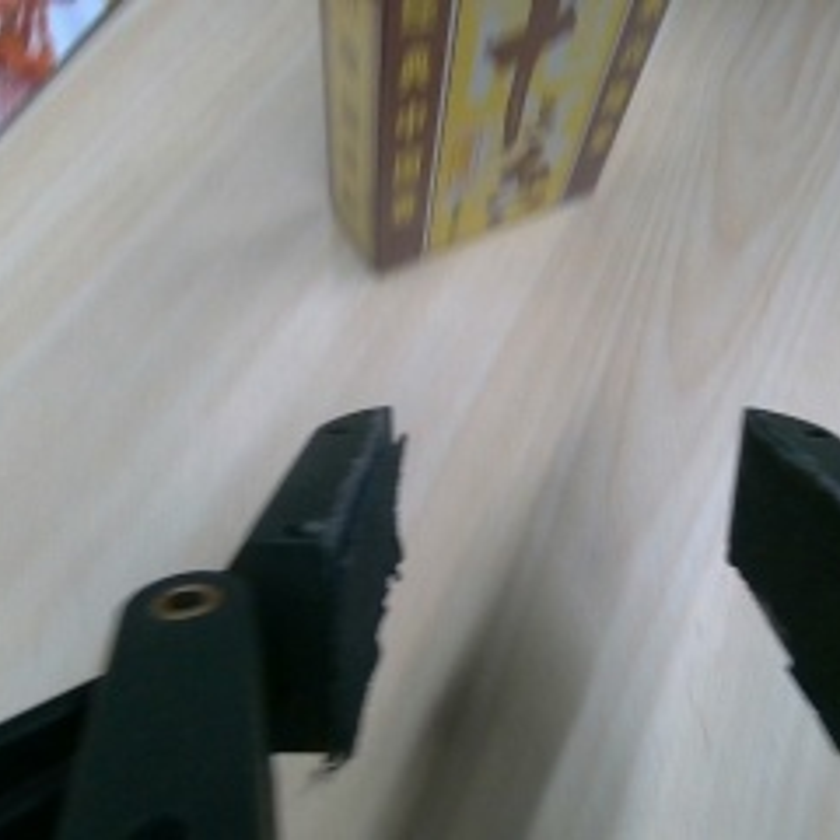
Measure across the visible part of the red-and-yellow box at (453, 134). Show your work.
Real size: about 6.1 cm
Edges: (330, 134), (614, 134)
Size in pixels = 614 - 330 = 284 px
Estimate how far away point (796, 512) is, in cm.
7.5
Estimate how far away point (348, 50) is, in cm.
12.7
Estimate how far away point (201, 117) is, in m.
0.17
